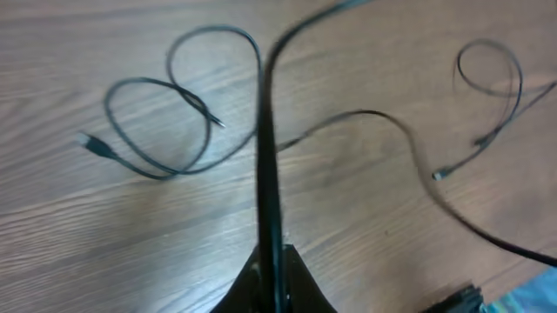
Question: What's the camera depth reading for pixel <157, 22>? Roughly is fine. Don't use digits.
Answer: Three hundred sixty-eight millimetres.

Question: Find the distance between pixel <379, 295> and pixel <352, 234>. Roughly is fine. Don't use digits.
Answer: One hundred twenty-three millimetres.

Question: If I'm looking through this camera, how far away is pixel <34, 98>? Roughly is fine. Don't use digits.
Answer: Three hundred twenty-six millimetres.

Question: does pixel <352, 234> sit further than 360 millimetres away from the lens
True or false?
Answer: True.

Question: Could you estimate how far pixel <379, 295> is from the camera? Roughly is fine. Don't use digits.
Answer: Four hundred eighty-two millimetres.

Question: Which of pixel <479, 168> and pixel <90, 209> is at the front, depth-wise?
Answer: Pixel <90, 209>.

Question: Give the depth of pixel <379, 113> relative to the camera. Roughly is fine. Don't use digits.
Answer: Four hundred seventy-nine millimetres.

